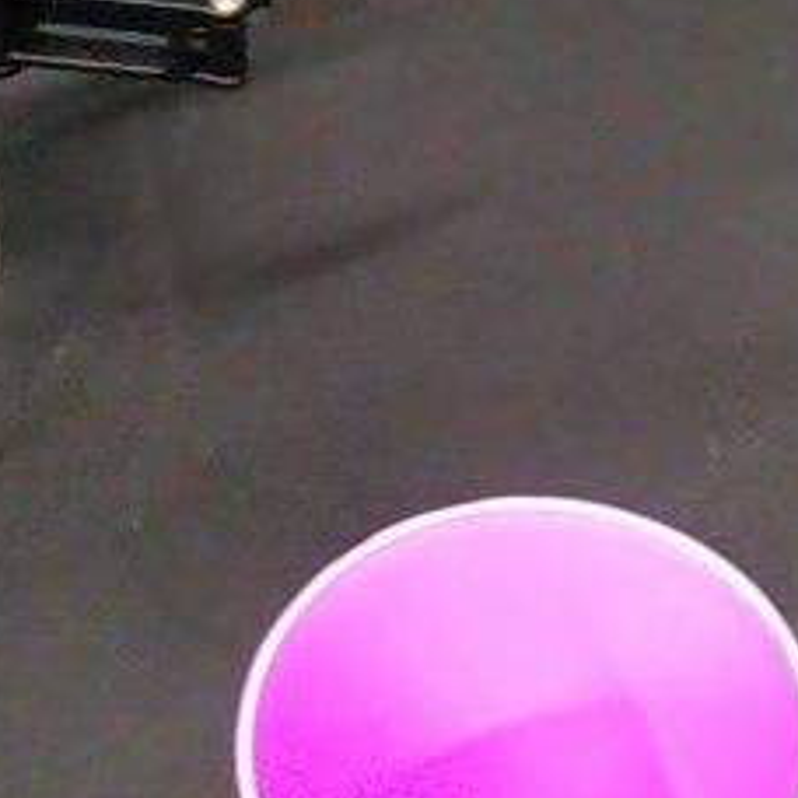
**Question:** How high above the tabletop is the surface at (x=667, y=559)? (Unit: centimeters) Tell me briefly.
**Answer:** Its height is 8.1 cm.

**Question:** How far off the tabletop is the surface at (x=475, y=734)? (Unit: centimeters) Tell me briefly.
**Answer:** Its height is 4.3 cm.

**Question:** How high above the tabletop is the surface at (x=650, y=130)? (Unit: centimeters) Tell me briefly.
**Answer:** Its height is 0.0 cm.

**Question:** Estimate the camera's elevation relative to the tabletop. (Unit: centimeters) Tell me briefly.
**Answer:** The camera is at 20.9 cm.

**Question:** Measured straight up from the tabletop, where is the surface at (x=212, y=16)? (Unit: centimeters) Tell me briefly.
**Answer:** It's 9.7 cm up.

